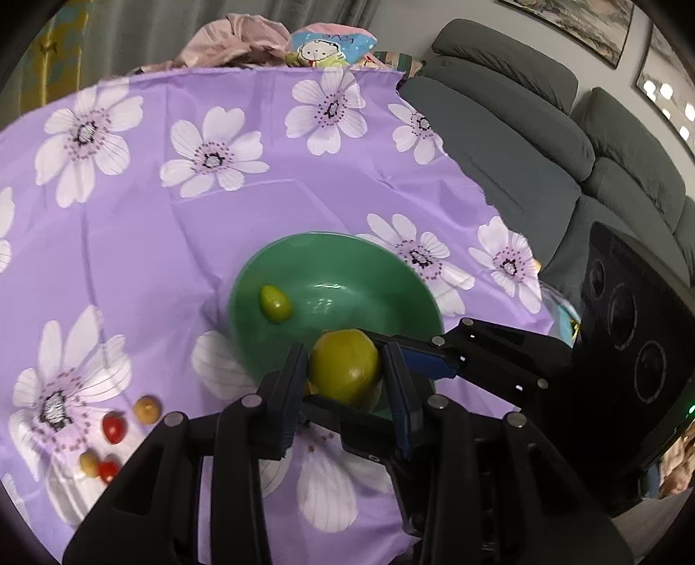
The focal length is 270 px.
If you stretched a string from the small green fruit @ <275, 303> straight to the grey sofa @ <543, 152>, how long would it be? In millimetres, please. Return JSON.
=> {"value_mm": 871}
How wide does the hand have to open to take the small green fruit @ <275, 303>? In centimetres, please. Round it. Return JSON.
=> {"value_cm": 3}
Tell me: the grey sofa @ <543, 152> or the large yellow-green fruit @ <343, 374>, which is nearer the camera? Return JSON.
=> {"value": "large yellow-green fruit"}
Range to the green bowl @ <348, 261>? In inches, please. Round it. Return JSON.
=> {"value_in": 13}
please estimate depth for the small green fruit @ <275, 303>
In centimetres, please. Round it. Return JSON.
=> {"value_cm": 28}
